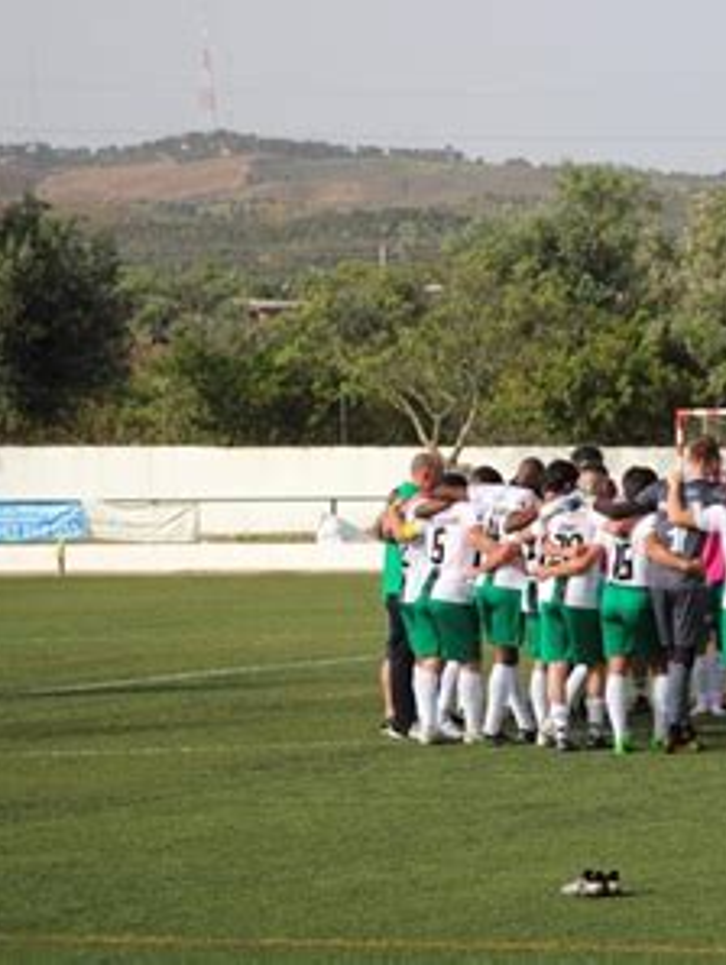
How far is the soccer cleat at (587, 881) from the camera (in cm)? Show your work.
Edges: (560, 887), (615, 887)
Physical span: about 25.9 cm
Apparent span = 615 - 560 = 55 px
Focal length: about 2910 px
Depth = focal length * physical span / apparent span = 2910 * 25.9 / 55 = 1370.3 cm
